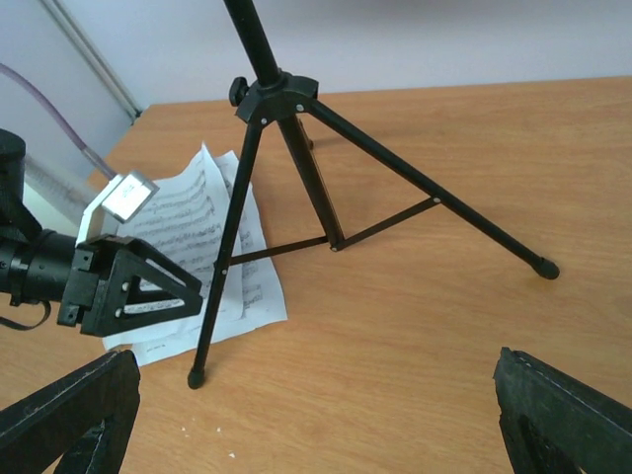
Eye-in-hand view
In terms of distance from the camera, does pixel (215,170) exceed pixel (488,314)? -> yes
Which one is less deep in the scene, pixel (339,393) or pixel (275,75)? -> pixel (275,75)
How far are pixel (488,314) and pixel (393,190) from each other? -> 212 mm
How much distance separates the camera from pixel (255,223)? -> 562 mm
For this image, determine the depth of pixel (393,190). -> 537 mm
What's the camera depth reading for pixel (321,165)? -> 610 mm
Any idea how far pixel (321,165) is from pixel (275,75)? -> 311 mm
